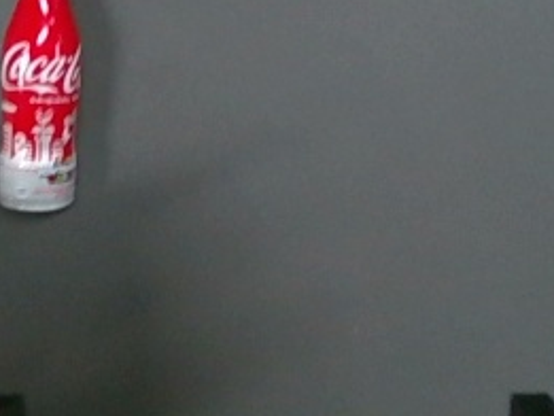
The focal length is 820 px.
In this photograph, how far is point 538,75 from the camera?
61.3cm

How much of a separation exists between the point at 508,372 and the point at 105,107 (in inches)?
15.60

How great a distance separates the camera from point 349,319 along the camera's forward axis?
0.670m

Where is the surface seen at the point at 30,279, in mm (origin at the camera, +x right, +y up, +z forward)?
(-189, -53, 644)

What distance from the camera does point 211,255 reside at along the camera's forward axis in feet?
2.116

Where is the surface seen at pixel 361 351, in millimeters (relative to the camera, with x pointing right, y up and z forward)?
(70, -116, 681)

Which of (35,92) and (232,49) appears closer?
(35,92)

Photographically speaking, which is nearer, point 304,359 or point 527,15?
point 527,15

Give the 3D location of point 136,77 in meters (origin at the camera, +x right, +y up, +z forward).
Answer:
(-0.102, 0.096, 0.595)

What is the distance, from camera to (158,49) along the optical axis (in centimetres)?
58.9

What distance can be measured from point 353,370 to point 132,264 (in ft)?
0.658

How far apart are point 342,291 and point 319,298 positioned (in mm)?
19

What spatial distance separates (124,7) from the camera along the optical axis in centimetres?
57.8

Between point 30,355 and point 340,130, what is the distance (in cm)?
30.2

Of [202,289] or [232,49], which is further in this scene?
[202,289]

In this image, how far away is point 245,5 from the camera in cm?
58.2

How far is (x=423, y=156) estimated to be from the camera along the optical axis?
2.063 ft

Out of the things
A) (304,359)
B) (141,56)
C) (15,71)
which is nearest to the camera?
(15,71)

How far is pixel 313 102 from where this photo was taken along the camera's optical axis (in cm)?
60.9

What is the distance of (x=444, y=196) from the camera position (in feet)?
2.102

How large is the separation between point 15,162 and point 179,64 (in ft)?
0.436

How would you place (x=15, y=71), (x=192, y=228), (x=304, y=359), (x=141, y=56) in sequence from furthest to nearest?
(x=304, y=359) > (x=192, y=228) > (x=141, y=56) > (x=15, y=71)

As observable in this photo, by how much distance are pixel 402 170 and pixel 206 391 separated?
0.240 m
